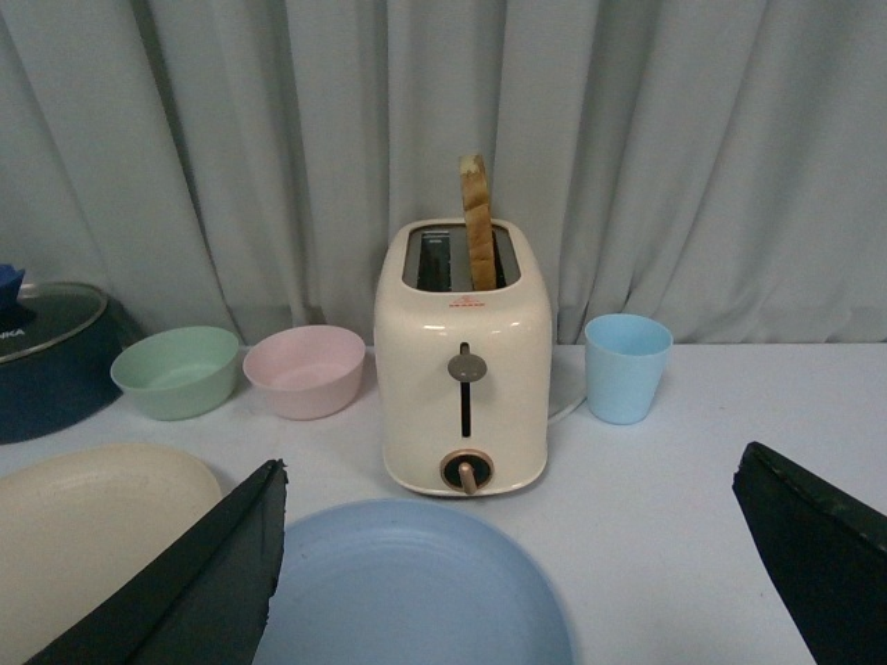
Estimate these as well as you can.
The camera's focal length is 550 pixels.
[request] Before I do anything, I need to know how wide the blue cup near (x=627, y=377) is. Give it in inches. Digits only.
[reply] 2.5
[request] Which is closer: the blue plate near (x=392, y=581), the blue cup near (x=627, y=377)?
[reply] blue plate
[request] camera to the pot near (x=63, y=331) distance pls
Give it in inches. Digits only.
[reply] 19.5
[request] What is the length of the blue cup near (x=627, y=377) at its widest or tallest, whichever is longer? Give it in inches. Digits only.
[reply] 3.9
[request] What's the z-distance of the cream plate near (x=88, y=516) from the camera? Give it in inches. Digits only.
[reply] 16.4
